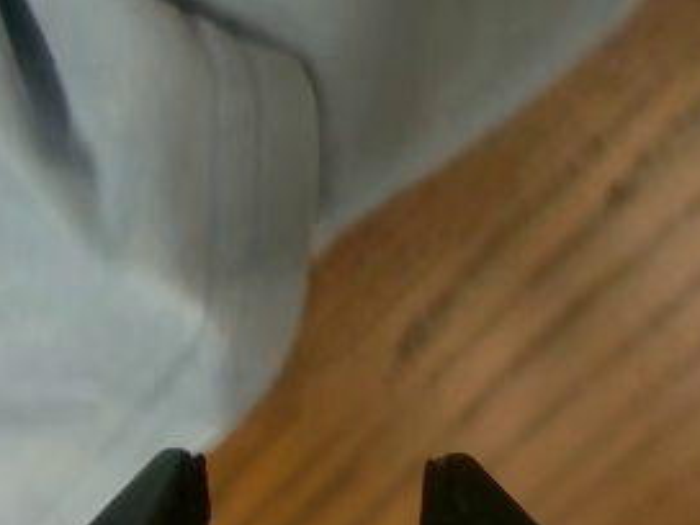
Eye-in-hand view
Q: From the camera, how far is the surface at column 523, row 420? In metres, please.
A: 0.163 metres
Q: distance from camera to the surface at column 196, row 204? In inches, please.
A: 5.3 inches
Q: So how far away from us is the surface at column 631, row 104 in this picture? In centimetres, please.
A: 13.2 centimetres
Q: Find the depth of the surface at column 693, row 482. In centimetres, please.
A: 16.8 centimetres
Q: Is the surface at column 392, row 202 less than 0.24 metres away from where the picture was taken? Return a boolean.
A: true
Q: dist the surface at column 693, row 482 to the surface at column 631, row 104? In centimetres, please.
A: 8.0 centimetres
